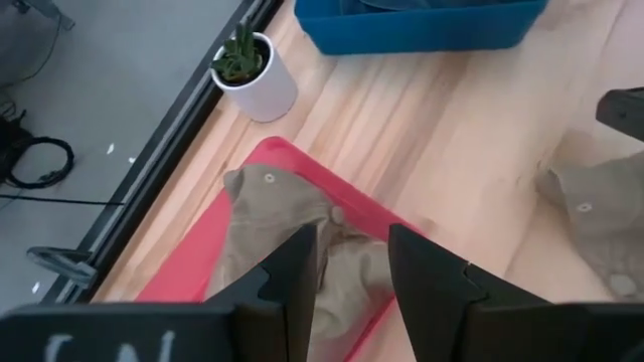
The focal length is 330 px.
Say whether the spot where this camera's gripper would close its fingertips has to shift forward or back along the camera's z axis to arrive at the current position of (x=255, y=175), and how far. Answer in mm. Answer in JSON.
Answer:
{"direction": "forward", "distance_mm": 176}

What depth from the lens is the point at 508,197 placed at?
0.31 meters

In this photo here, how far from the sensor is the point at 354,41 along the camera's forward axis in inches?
14.88

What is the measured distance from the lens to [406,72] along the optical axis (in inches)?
14.89

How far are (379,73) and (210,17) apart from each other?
1.72m

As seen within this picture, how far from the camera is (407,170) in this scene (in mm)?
340

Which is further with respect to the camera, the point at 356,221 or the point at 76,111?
the point at 76,111

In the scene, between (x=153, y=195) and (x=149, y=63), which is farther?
(x=149, y=63)

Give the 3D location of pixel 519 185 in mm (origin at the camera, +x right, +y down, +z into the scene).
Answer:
(185, 1, 307)

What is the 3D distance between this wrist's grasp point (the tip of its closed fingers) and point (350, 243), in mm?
167

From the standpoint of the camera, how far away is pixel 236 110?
0.43 m

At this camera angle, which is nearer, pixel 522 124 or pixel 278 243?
pixel 278 243

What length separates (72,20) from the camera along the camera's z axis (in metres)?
2.07

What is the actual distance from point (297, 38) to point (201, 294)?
1.125 feet

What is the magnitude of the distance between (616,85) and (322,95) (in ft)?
0.98

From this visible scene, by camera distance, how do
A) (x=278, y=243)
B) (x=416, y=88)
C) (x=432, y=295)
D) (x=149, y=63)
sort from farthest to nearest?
(x=149, y=63), (x=416, y=88), (x=278, y=243), (x=432, y=295)

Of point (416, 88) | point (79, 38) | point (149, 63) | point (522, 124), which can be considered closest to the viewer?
point (522, 124)

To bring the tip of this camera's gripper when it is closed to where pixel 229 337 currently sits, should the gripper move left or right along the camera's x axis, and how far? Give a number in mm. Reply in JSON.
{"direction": "left", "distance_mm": 20}

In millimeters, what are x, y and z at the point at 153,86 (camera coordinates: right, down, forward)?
(-892, -507, 1685)

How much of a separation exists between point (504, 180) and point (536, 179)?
28 millimetres

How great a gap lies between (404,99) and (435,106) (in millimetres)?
35

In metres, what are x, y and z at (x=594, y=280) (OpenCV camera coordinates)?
(0.224, 0.080, 0.268)

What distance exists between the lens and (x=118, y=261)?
0.40 meters

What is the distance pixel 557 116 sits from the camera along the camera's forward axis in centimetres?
31.8

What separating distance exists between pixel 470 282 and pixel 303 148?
1.071 feet

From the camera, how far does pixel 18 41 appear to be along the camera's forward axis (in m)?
2.10

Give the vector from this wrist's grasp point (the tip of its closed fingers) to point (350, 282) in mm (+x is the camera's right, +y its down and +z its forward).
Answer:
(10, 56, 142)
